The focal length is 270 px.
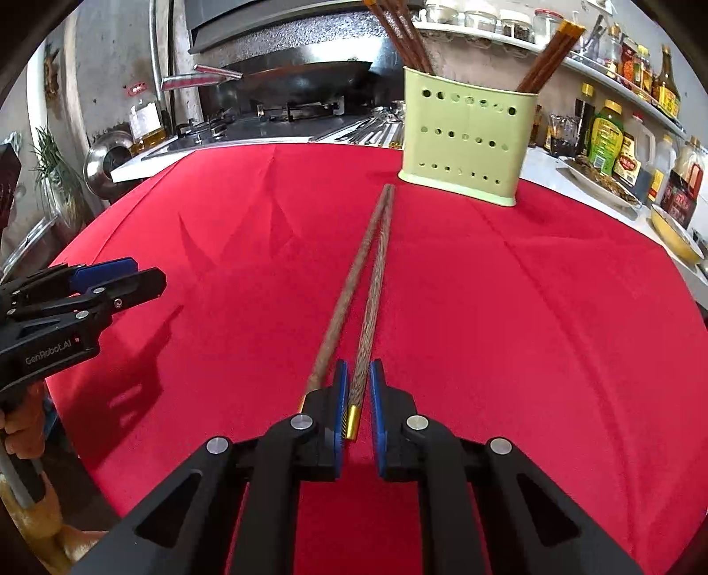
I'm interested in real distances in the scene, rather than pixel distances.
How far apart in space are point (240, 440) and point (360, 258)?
14.1 cm

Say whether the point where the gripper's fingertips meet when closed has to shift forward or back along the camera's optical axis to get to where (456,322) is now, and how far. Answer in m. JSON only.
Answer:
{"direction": "forward", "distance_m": 0.024}

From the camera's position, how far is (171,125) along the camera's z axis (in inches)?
34.22

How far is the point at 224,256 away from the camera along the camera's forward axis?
0.661 ft

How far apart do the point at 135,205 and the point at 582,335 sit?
0.569m

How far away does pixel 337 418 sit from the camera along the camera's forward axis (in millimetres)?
82

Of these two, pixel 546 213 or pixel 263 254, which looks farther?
pixel 546 213

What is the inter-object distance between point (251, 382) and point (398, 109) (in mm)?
674

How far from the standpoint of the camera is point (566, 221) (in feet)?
0.800

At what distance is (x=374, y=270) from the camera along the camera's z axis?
183 mm

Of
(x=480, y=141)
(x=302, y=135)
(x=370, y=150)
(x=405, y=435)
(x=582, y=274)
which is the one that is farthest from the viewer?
(x=302, y=135)

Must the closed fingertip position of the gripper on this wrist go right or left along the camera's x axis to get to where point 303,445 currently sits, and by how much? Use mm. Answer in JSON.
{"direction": "left", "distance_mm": 17}

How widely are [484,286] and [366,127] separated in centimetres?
50.5

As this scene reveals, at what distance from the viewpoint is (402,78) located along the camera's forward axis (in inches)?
22.87

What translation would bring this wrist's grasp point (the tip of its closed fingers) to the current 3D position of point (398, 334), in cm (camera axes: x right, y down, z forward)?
(2.2, -1.9, 2.1)

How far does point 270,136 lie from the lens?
46.2cm

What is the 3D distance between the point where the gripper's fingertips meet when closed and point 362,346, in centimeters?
1.9

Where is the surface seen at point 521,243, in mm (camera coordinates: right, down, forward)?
(147, -53, 209)

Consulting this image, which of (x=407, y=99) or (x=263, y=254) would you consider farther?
(x=407, y=99)

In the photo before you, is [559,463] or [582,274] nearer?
[559,463]

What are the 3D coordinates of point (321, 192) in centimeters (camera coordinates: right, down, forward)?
(-3.8, -11.5, 26.8)

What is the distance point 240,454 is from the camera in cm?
6.8

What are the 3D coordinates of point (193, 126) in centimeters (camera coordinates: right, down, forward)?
(-55.8, -59.7, 65.7)

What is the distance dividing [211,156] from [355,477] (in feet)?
1.840

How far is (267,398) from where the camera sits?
0.125 meters

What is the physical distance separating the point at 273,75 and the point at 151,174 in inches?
20.96

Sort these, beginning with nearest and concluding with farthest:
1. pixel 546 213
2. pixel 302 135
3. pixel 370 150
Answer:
pixel 546 213 → pixel 370 150 → pixel 302 135
